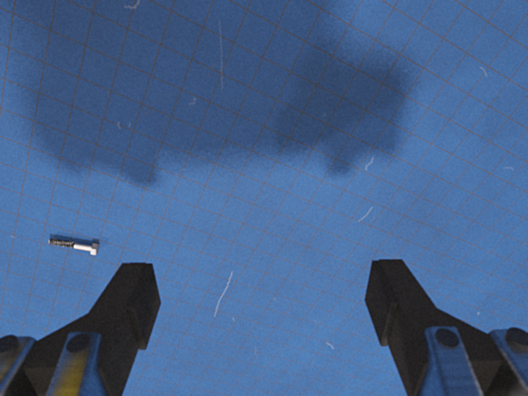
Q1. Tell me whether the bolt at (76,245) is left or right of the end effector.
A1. left

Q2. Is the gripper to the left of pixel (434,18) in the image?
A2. yes

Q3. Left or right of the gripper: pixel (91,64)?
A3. left

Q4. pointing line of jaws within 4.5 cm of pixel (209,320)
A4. no

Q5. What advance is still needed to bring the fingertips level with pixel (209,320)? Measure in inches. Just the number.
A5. 1.8

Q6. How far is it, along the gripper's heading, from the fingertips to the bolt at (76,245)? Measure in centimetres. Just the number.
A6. 4.1

